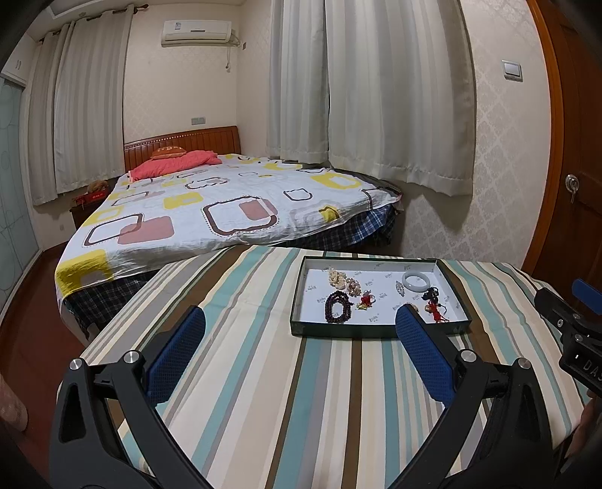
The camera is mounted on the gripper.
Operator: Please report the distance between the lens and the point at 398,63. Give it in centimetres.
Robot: The depth is 76.2 centimetres.
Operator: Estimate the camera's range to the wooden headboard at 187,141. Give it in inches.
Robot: Estimated at 86.2 inches.
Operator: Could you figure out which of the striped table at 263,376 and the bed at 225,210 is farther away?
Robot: Looks like the bed.
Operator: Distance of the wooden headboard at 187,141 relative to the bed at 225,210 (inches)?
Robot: About 78.0 inches apart.
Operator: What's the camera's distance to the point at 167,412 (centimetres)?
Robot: Its depth is about 21.1 centimetres.
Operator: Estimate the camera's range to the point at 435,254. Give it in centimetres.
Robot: The camera is 103.1 centimetres from the point at 435,254.
